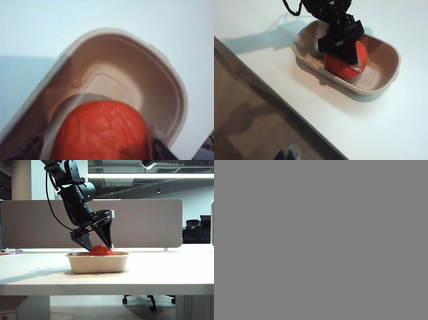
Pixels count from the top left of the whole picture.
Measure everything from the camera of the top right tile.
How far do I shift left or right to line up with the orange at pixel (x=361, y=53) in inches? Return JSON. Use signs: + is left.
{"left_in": -3.9}
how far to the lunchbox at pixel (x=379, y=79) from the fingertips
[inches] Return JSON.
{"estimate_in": 12.2}
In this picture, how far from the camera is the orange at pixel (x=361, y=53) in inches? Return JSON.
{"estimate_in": 13.2}
